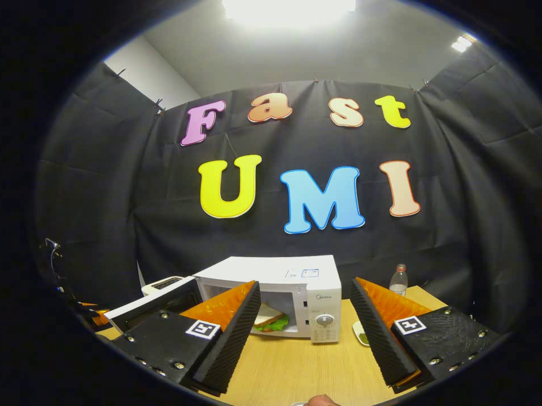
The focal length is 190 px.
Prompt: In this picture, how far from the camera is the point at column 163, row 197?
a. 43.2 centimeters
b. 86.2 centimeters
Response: b

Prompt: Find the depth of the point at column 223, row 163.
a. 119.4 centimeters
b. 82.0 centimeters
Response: b

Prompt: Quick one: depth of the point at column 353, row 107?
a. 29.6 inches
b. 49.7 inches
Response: a

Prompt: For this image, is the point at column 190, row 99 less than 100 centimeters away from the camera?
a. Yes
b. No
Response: b

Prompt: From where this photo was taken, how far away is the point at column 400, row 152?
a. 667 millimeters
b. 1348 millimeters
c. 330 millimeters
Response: a

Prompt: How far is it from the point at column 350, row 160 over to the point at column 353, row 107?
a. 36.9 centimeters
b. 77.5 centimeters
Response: a

